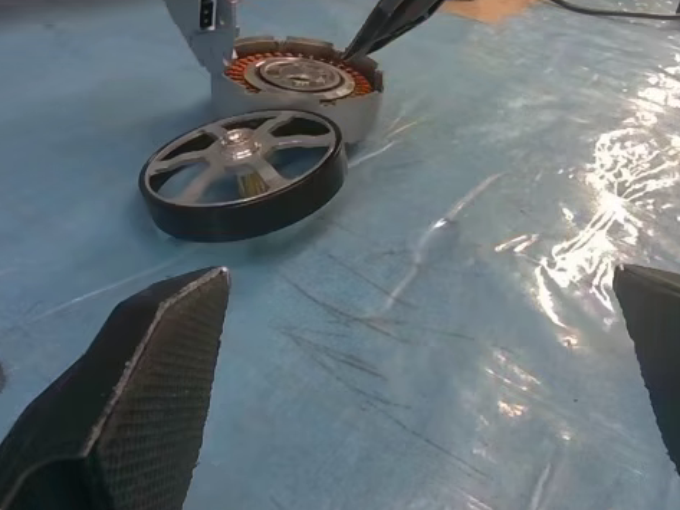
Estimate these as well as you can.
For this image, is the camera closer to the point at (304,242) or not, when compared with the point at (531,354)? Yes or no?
No

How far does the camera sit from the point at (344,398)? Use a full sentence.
In this image, the depth of the point at (344,398) is roughly 6.7 inches.

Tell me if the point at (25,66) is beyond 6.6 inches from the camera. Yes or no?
Yes

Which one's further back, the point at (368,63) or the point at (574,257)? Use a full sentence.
Checking the point at (368,63) against the point at (574,257), the farther from the camera turns out to be the point at (368,63).

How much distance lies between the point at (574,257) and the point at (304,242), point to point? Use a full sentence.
The segment joining the point at (574,257) and the point at (304,242) has a length of 4.6 inches.

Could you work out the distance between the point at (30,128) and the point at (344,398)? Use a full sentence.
The distance from the point at (30,128) to the point at (344,398) is 8.2 inches.

